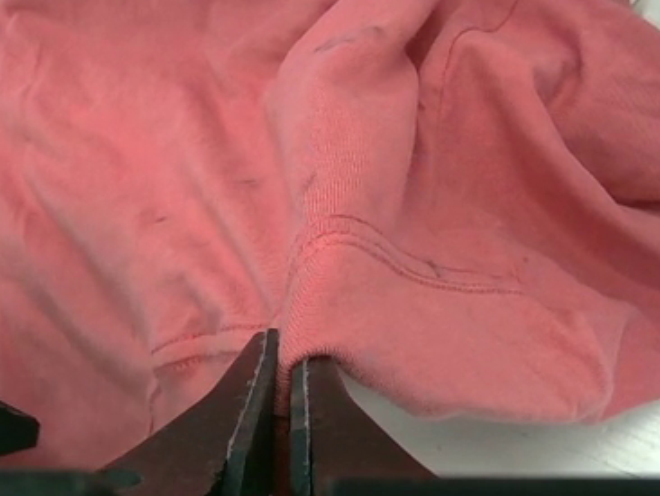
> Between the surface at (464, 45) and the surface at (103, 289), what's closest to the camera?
the surface at (464, 45)
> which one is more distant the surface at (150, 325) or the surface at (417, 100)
the surface at (150, 325)
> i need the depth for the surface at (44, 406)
339 millimetres
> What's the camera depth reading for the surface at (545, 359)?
208 millimetres
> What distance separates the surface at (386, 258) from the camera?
174 millimetres
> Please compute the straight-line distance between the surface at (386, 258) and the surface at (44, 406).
238 millimetres
